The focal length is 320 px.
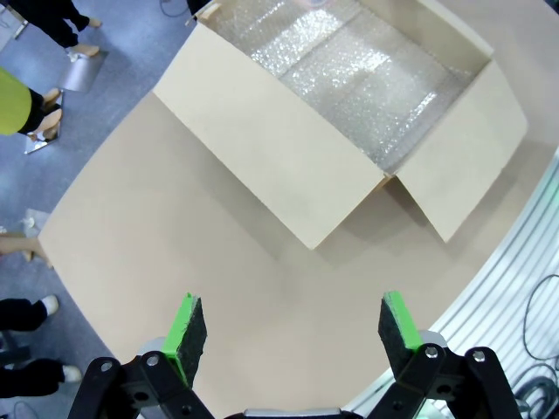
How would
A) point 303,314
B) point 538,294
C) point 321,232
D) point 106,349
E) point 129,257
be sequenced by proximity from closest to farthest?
point 321,232
point 303,314
point 129,257
point 538,294
point 106,349

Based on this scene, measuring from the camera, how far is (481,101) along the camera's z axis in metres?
0.340

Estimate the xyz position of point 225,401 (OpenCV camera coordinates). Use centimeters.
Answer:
(-8.4, 29.5, 43.3)

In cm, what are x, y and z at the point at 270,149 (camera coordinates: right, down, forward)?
(-1.1, -7.9, 38.1)

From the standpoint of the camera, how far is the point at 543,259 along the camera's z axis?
1.727ft

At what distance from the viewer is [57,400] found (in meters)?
1.367

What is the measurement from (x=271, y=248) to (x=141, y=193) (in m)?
0.228

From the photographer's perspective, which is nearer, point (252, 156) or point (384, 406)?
point (384, 406)

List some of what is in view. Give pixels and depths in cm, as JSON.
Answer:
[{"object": "box", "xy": [288, 166], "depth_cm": 37.6}]

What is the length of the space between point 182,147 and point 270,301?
0.895 ft

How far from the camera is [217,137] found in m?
0.403

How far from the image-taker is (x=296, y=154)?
1.218 ft

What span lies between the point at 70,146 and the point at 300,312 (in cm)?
172.6

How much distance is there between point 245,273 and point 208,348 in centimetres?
13.3

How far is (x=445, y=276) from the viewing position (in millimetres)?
418

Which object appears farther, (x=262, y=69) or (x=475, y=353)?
(x=262, y=69)

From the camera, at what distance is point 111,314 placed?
46.5 centimetres

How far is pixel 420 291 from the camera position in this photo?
0.420m
